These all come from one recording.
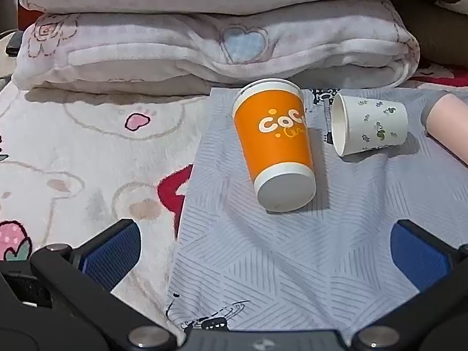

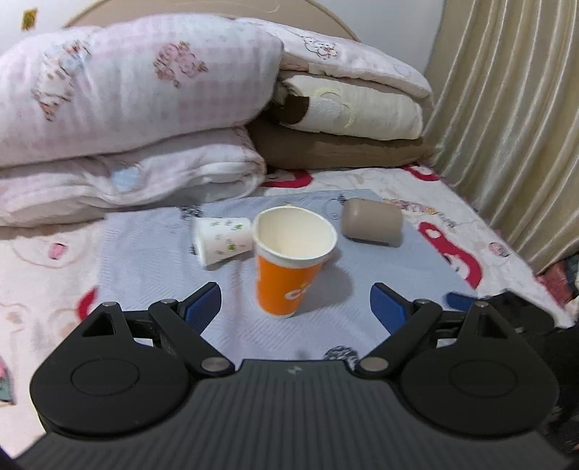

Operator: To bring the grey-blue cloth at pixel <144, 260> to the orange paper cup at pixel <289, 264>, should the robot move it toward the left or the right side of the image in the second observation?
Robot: right
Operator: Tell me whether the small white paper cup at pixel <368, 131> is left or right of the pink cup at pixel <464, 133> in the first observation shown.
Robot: left
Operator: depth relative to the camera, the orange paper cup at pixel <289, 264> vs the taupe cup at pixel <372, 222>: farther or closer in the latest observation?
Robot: closer
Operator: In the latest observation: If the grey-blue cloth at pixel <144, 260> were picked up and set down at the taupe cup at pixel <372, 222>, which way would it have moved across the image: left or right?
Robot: right
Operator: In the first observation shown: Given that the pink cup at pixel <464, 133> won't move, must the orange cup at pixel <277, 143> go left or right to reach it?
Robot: right
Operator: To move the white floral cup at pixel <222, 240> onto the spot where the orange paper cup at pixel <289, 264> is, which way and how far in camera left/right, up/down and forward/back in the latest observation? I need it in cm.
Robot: right: 9.4 cm; down: 1.5 cm; back: 10.7 cm
